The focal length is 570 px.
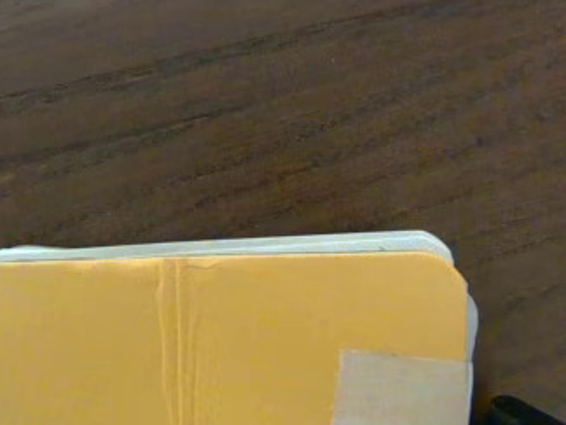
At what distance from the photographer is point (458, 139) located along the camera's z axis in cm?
9.9

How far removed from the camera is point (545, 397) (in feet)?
0.336

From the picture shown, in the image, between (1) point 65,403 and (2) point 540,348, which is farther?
(2) point 540,348

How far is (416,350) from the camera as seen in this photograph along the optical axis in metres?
0.080

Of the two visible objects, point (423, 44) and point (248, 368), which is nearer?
point (248, 368)

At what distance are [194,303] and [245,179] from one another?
0.027 meters

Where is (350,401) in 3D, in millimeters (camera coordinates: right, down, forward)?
(9, 26, 79)

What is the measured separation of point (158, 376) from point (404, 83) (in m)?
0.062

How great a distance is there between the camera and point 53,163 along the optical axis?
0.095 meters

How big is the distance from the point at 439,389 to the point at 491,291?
2.7 cm

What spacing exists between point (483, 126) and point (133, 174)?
0.059 meters

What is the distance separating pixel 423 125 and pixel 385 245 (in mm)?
26

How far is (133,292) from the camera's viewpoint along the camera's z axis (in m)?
0.077

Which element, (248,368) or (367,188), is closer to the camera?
(248,368)

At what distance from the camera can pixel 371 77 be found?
0.322 ft

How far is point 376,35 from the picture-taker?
0.098 meters

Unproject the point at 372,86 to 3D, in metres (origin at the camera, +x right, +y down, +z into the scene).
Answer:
(0.015, -0.021, 0.098)

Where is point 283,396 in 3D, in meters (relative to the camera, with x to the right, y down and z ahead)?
(0.000, 0.026, 0.079)

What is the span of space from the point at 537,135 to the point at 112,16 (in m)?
0.074

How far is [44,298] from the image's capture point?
2.99 inches

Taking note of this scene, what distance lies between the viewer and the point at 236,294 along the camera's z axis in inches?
3.08
